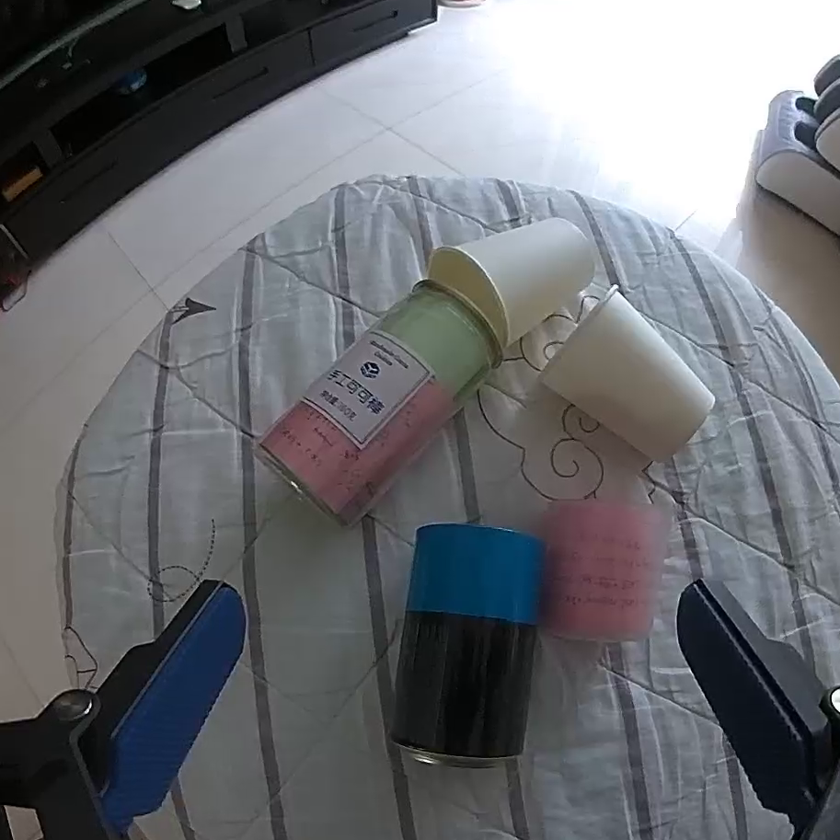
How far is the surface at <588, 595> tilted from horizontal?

Approx. 26°

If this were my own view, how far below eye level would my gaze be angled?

Approx. 67°

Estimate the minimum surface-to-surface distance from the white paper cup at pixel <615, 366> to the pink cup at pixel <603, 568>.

Approx. 0.042 m

